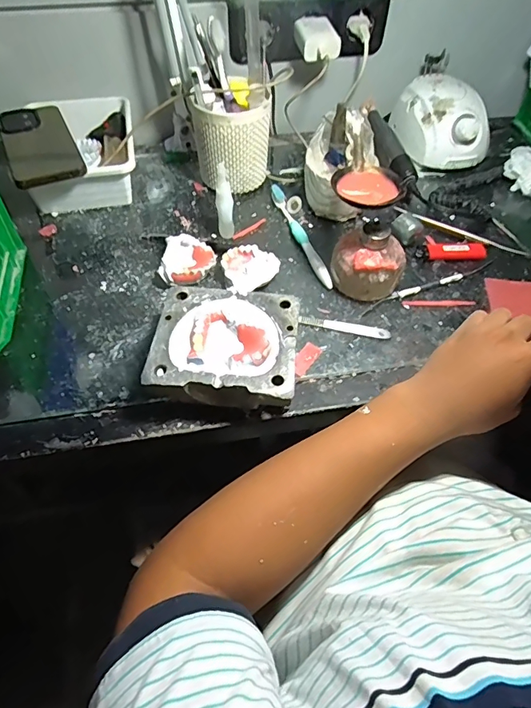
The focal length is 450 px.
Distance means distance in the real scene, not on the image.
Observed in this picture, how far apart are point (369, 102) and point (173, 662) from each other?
2.225 ft

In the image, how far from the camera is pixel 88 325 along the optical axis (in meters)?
0.460

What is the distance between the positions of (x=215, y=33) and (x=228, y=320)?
12.33 inches

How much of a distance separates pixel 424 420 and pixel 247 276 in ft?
0.794

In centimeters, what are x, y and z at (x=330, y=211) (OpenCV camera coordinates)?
(8.0, -17.4, 55.0)

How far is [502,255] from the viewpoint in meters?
0.521

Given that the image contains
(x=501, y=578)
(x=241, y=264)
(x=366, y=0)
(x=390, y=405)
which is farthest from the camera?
(x=366, y=0)

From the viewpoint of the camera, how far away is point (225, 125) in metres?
0.514

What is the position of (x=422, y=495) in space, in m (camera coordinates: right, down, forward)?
(0.127, 0.115, 0.366)

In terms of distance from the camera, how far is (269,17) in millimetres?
584

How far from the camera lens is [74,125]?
0.619 metres

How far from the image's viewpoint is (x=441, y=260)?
1.716 feet

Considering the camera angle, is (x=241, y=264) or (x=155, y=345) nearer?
(x=155, y=345)

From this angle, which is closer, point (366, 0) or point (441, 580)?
point (441, 580)

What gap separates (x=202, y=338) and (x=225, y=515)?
0.519 feet

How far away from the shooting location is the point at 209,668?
0.239m

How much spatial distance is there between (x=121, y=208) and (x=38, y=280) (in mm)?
146

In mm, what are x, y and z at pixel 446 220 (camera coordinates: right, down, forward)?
(227, -167, 566)

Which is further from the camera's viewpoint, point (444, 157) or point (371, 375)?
point (444, 157)

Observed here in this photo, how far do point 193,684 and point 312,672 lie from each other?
0.214 feet

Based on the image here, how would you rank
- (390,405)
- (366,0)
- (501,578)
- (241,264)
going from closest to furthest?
(501,578) < (390,405) < (241,264) < (366,0)

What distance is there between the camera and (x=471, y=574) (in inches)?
11.55

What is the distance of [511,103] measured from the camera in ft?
2.429
